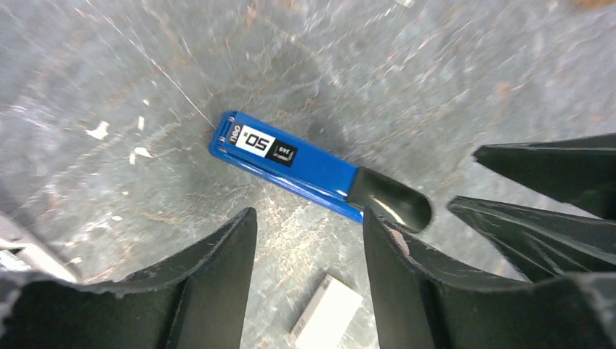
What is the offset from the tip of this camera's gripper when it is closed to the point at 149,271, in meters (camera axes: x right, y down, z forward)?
(-0.039, 0.006, -0.071)

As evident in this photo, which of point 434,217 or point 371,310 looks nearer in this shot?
point 371,310

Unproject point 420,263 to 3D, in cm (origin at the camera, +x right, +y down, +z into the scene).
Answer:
(2.8, 2.3, 8.2)

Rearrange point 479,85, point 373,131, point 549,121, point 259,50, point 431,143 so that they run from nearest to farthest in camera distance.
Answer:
point 259,50
point 373,131
point 431,143
point 479,85
point 549,121

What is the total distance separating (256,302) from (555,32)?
41.9 centimetres

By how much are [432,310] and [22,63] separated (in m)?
0.22

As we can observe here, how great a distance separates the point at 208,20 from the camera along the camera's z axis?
7.88 inches

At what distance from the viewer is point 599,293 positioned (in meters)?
0.03

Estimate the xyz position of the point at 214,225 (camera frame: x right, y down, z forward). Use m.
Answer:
(-0.066, 0.034, 0.211)

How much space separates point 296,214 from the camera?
0.768 feet

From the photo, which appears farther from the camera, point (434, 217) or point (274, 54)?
point (434, 217)

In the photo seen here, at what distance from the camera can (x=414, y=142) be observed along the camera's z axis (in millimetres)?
276

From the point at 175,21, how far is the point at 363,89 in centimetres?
14.1

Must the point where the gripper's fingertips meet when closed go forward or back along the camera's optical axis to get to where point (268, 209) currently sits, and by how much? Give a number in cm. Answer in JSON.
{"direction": "forward", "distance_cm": 7.6}

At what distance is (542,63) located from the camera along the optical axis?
342 mm

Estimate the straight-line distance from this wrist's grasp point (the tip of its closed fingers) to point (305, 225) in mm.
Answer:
91

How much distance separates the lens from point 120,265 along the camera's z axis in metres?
0.19

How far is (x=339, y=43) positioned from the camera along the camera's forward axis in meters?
0.24

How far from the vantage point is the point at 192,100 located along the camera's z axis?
200 mm

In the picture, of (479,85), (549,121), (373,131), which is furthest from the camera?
(549,121)

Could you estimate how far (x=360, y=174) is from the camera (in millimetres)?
195

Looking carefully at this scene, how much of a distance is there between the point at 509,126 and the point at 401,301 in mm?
313

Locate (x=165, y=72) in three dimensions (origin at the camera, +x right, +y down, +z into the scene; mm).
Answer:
(-91, -63, 192)

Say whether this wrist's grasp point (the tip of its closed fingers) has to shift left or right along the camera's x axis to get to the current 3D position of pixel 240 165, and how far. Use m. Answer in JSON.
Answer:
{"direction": "left", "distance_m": 0.042}

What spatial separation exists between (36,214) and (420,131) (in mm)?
276

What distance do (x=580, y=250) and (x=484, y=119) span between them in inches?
8.03
